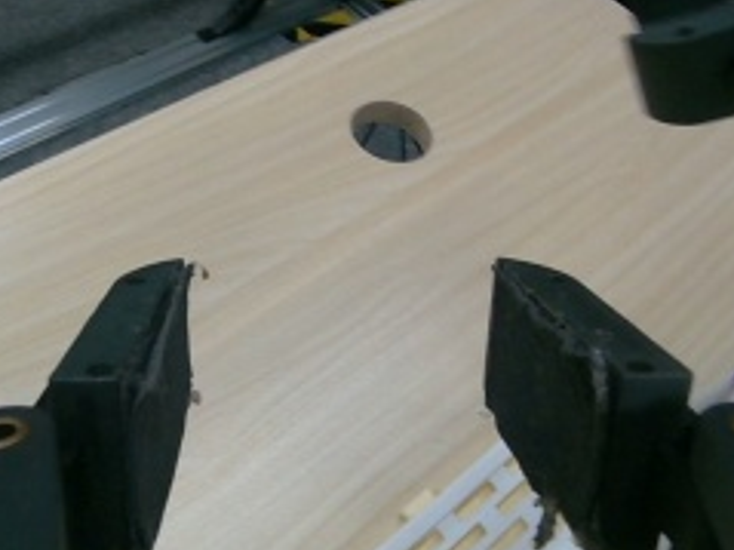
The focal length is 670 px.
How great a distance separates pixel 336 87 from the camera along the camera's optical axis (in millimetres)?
405

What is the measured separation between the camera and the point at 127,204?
12.75 inches

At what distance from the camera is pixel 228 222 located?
0.33 m

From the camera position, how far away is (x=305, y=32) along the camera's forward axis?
4.472 ft

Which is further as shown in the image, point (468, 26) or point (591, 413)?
point (468, 26)

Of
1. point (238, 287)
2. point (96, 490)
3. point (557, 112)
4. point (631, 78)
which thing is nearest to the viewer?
point (96, 490)

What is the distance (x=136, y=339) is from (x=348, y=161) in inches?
12.14

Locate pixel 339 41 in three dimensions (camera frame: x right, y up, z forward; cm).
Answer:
(-1.9, 15.2, 43.0)

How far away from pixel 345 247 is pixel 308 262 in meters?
0.02

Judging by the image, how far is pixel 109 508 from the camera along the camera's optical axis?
0.07 m

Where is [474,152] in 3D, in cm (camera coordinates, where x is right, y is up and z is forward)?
(6.2, 7.3, 40.0)

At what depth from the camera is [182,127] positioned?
0.36 meters

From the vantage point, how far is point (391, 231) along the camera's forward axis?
0.35 metres

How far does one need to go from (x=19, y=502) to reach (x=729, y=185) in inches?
18.10

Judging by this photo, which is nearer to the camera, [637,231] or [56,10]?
[637,231]

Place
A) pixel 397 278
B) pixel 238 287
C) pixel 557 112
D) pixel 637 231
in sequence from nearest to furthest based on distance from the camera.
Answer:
pixel 238 287, pixel 397 278, pixel 637 231, pixel 557 112

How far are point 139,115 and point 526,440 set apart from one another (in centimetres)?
122.0

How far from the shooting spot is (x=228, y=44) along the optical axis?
4.282 feet

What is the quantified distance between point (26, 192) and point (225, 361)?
0.443ft

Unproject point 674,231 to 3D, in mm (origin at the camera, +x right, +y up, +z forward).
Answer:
(173, 25, 402)

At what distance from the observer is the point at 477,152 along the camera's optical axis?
0.40m

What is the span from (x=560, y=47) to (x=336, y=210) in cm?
22.9

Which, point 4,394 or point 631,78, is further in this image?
point 631,78
